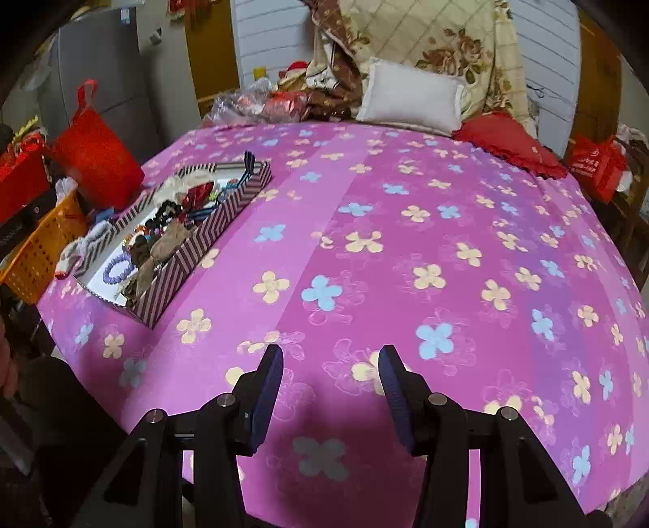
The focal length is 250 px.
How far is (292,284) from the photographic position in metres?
0.256

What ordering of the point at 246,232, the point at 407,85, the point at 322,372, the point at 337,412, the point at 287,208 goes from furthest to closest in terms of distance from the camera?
the point at 407,85 → the point at 287,208 → the point at 246,232 → the point at 322,372 → the point at 337,412

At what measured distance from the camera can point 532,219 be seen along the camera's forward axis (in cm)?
33.2

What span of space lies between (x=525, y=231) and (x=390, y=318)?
11.99 inches

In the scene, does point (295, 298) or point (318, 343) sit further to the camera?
point (295, 298)

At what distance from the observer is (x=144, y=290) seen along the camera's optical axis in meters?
0.234

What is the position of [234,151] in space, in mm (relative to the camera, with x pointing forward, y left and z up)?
(567, 250, 368)

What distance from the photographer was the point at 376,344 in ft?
0.684

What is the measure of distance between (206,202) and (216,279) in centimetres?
19.3

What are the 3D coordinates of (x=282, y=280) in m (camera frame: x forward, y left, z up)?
(0.260, 0.046, 0.009)

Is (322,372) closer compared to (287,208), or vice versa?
(322,372)

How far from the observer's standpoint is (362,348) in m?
0.207

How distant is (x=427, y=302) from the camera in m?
0.233

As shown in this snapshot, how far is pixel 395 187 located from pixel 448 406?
381 mm

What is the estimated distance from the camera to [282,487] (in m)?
0.135

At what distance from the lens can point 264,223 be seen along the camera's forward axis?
1.078 ft

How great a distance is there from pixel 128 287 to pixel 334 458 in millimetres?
272

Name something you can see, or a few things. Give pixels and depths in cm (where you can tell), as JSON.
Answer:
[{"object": "folded quilt", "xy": [426, 37]}, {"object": "box", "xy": [203, 243], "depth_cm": 28.5}, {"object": "red cushion", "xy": [511, 146], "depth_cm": 51.8}, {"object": "white pillow", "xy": [413, 97], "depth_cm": 72.2}]
